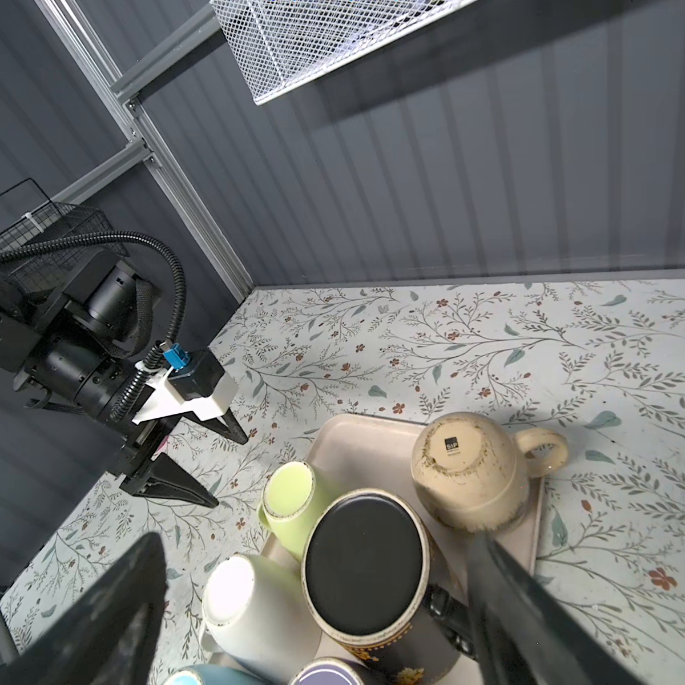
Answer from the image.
Operator: Teleop check: in the wrist view, should I jog up or down to line up with the black mug, and how far?
Robot: 17.0 cm down
Operator: Where does the black mug sit laterally compared with the fingertips?
Robot: 4.0 cm to the right
Operator: In the direction the gripper is pointing, how far off is the black mug?
Robot: Approx. 10.2 cm
